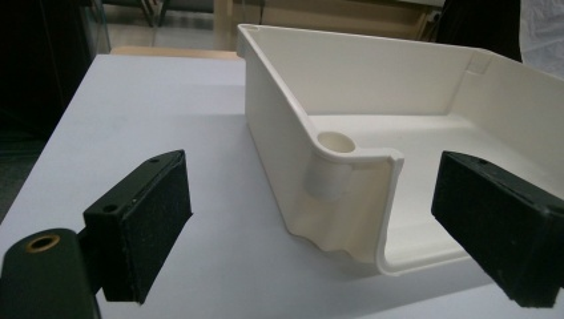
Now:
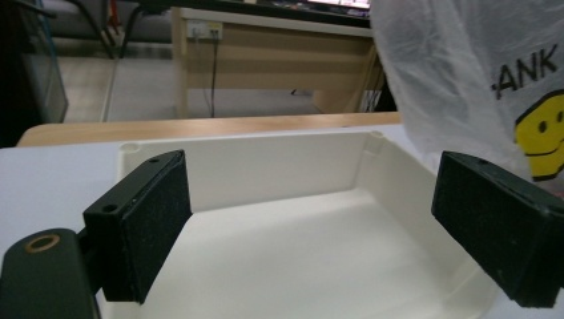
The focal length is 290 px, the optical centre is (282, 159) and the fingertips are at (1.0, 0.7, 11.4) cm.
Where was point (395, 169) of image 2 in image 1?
[507, 86]
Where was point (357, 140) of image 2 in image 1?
[460, 56]
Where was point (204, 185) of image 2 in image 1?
[304, 81]
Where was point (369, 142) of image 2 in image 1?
[473, 60]
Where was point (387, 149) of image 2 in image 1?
[497, 66]
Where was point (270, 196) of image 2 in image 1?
[365, 109]
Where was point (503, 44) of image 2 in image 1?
out of view
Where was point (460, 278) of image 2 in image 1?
out of view
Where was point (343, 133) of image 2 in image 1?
[445, 47]
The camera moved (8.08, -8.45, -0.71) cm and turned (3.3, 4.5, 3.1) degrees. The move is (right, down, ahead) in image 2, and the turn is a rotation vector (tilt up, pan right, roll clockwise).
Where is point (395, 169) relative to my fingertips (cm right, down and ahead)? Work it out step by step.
Match in image 1: (507, 86)
Lens distortion: small
Without the rotation = (507, 86) rotated by (-3.3, -4.5, -3.1) degrees = (466, 96)
Shift in y = 96 - 169 = -73 px
Pixels from centre = 96 - 159 = -63 px
Depth = (focal length × move down - pixels from centre × move ahead) / shift = (290 × (-8.45) - (-63) × (-0.71)) / (-73) = (-2450.5 - 44.73) / (-73) = -2495.23 / (-73) = 34.2 cm
Right of the camera = (x - centre x) × depth / focal length = (395 - 282) × 34.2 / 290 = 13.3 cm
Down from the camera = (y - centre y) × depth / focal length = (169 - 159) × 34.2 / 290 = 1.2 cm
Offset = (right, down, depth) - fingertips = (13.3, 1.2, 34.2) - (1.0, 0.7, 11.4) = (12.3, 0.5, 22.8) cm
Between the fingers? no
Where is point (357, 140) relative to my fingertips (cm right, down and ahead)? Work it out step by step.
Match in image 1: (460, 56)
Lens distortion: small
Without the rotation = (460, 56) rotated by (-3.3, -4.5, -3.1) degrees = (422, 70)
Shift in y = 70 - 140 = -70 px
Pixels from centre = 70 - 159 = -89 px
Depth = (focal length × move down - pixels from centre × move ahead) / shift = (290 × (-8.45) - (-89) × (-0.71)) / (-70) = (-2450.5 - 63.19) / (-70) = -2513.69 / (-70) = 35.9 cm
Right of the camera = (x - centre x) × depth / focal length = (357 - 282) × 35.9 / 290 = 9.3 cm
Down from the camera = (y - centre y) × depth / focal length = (140 - 159) × 35.9 / 290 = -2.4 cm
Offset = (right, down, depth) - fingertips = (9.3, -2.4, 35.9) - (1.0, 0.7, 11.4) = (8.3, -3.1, 24.5) cm
Between the fingers? no
